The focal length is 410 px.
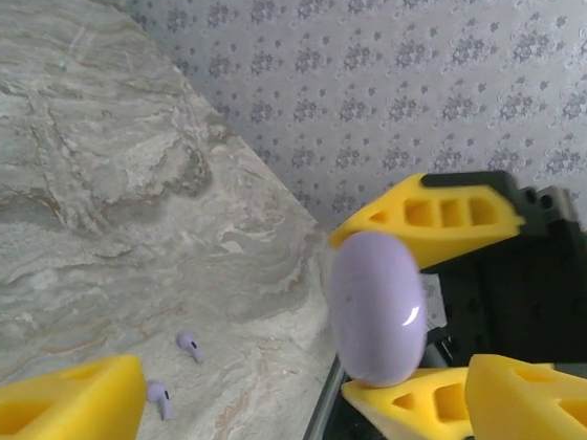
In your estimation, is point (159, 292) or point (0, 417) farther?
point (159, 292)

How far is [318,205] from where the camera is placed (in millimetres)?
819

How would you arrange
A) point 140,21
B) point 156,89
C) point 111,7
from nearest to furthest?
point 156,89 < point 111,7 < point 140,21

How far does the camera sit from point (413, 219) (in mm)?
141

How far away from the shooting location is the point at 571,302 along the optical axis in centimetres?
13.4

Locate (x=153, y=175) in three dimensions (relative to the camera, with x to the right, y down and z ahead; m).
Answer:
(-0.178, -0.057, 0.523)

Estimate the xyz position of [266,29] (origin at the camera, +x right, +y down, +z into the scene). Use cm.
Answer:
(-4.8, -34.2, 74.0)

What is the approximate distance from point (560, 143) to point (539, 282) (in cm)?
60.2

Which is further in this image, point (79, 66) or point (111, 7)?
point (111, 7)

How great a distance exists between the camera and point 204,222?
53.6 centimetres

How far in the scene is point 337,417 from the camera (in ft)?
1.51

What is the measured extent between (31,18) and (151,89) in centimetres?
17.2

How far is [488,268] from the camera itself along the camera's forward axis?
0.546 ft

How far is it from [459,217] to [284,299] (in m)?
0.43

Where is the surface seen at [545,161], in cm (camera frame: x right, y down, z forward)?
(40.4, -9.3, 65.6)

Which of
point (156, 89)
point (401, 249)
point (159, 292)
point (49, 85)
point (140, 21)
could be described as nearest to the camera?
point (401, 249)

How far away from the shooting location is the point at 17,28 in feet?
1.67

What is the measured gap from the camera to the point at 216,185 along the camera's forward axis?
60.2 cm

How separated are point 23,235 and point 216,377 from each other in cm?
22.1

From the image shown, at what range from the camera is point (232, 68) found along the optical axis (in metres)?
0.79

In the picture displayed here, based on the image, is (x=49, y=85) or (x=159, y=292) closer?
(x=159, y=292)

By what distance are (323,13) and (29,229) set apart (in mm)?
571

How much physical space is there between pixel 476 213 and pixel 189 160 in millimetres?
507
